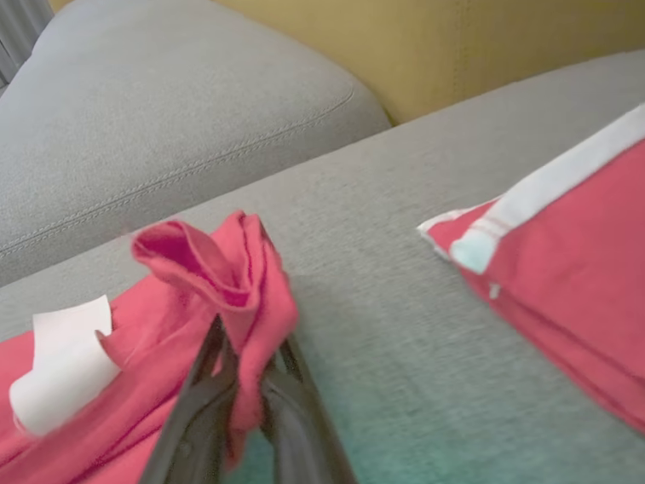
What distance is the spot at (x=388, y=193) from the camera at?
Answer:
22.5 cm
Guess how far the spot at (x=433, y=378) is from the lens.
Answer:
13.4 cm
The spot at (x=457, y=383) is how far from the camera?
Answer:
13.2 cm
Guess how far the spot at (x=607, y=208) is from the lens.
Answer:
14.0 cm
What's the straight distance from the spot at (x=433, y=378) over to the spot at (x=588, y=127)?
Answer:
18.0 cm
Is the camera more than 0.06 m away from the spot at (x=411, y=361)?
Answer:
yes
